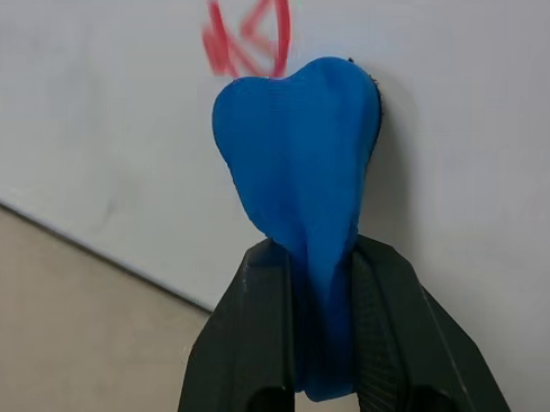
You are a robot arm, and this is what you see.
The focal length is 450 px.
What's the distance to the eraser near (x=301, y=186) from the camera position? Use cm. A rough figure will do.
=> 9 centimeters or so.
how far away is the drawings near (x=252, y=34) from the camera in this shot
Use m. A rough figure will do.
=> About 0.10 meters.
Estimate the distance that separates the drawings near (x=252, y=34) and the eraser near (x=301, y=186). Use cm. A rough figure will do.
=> About 4 centimeters, straight-line.
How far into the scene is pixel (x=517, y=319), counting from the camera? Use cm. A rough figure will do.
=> Roughly 11 centimeters.
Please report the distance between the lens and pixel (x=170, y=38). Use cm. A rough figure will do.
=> Its depth is about 11 centimeters.
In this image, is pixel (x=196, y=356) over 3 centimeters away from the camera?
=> Yep.
